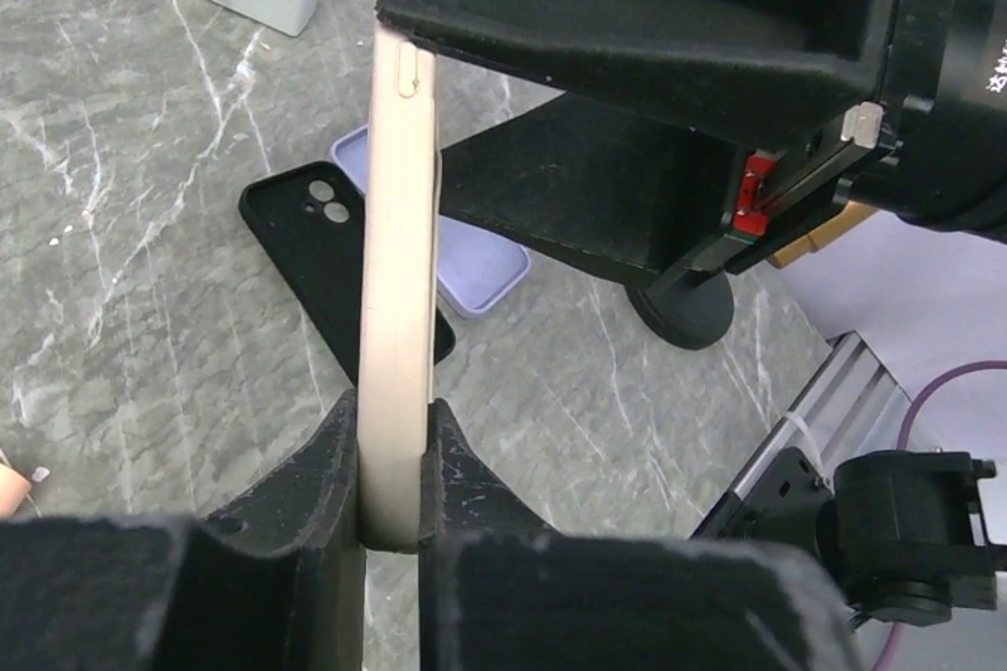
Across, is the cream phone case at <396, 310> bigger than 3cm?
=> No.
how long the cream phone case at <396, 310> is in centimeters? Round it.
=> The longest visible dimension of the cream phone case at <396, 310> is 9cm.
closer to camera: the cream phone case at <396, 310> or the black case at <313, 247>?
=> For the cream phone case at <396, 310> versus the black case at <313, 247>, closer to the camera is the cream phone case.
